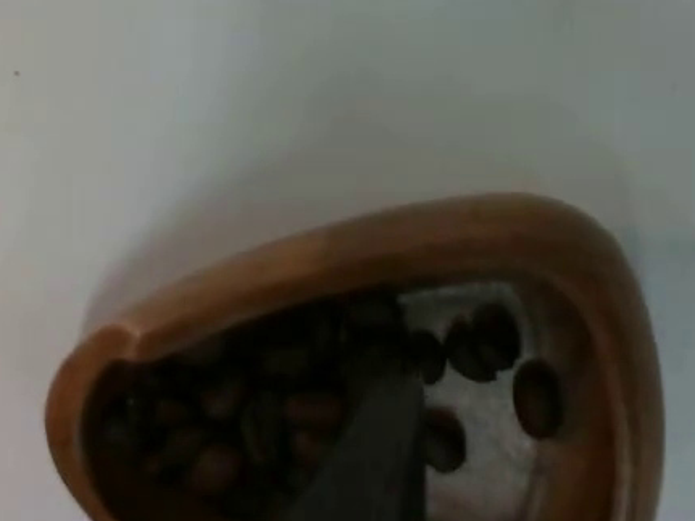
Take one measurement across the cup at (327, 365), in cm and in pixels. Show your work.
Physical span: about 9.5 cm
Endpoints: (62, 365), (658, 365)
Apparent span = 658 - 62 = 596 px
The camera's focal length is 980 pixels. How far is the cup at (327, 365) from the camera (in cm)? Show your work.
Distance from the camera = focal length * physical span / apparent span = 980 * 9.5 / 596 = 15.6 cm
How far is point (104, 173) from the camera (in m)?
0.17
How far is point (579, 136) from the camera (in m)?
0.17
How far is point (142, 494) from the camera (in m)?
0.16
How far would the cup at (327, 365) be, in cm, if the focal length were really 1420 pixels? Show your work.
Distance from the camera = focal length * physical span / apparent span = 1420 * 9.5 / 596 = 22.6 cm
